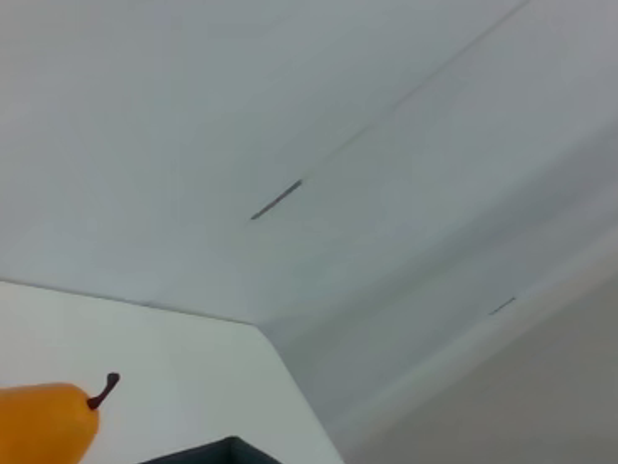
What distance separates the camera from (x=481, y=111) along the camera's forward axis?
73.8 centimetres

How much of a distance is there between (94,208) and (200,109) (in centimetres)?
8.5

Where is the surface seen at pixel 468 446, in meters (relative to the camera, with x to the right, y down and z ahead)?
(0.250, 0.338, 1.604)

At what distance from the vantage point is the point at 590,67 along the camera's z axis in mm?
776

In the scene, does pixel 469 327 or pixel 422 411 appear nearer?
pixel 469 327

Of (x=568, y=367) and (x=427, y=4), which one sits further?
(x=568, y=367)

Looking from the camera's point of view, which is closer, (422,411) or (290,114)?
(290,114)

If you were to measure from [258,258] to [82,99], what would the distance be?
30.3 centimetres

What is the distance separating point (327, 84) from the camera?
58.4 cm

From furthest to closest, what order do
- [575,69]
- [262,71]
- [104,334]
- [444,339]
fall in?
[444,339] → [575,69] → [104,334] → [262,71]

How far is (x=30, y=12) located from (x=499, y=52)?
0.351m

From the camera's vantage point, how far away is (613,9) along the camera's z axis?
0.706m

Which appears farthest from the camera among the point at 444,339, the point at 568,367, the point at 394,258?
the point at 568,367

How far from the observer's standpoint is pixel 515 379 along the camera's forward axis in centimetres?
159.8

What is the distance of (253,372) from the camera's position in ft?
2.659

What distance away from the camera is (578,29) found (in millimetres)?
706

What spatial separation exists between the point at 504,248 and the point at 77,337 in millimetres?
601

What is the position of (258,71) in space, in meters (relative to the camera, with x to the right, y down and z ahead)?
(-0.026, -0.083, 0.532)

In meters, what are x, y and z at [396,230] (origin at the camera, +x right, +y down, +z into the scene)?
(0.073, -0.001, 0.866)

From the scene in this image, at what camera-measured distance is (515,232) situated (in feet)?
3.496

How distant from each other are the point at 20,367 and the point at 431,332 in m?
0.786

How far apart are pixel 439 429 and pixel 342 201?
0.957 meters

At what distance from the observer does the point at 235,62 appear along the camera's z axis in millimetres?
514
